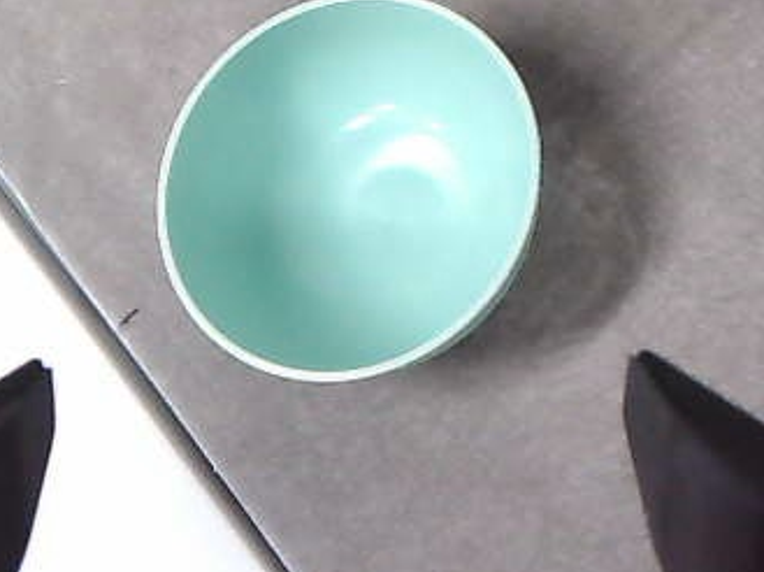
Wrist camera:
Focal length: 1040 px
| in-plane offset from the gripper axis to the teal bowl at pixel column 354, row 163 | 0.5 centimeters to the right, 6.8 centimeters down |
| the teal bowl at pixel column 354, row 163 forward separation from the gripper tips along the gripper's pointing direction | 23.2 centimeters |
